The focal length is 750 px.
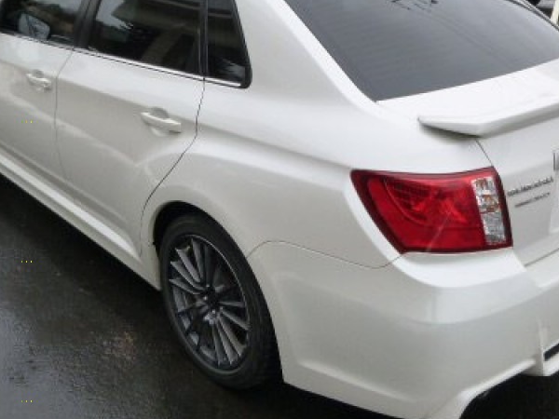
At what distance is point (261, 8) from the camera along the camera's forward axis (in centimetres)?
264

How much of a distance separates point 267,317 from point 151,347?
0.83m

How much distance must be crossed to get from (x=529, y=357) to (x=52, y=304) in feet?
7.18

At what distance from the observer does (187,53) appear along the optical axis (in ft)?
9.46

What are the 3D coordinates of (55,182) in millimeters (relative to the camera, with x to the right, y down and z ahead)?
(-1104, -135, 3769)

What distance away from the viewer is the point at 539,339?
2.32 meters

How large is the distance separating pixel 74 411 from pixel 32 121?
5.05 feet

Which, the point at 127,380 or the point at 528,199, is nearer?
the point at 528,199

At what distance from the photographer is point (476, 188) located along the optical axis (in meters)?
2.16

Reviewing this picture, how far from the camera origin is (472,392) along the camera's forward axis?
225cm

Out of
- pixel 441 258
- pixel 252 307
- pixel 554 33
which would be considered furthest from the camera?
pixel 554 33

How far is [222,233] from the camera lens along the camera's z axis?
8.78 ft

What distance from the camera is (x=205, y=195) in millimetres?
2645

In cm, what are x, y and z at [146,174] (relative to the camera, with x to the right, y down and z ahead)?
(-51, -14, 295)

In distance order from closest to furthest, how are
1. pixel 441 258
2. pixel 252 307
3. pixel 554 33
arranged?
1. pixel 441 258
2. pixel 252 307
3. pixel 554 33

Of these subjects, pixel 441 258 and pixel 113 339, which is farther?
pixel 113 339

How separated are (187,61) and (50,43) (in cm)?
111

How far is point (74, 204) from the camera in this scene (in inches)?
143

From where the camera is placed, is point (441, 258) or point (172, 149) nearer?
point (441, 258)

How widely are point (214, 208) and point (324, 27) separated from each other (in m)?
0.74

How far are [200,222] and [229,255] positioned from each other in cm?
18

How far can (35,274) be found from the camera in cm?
379

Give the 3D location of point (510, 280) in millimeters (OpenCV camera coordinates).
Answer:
(680, 209, 2214)
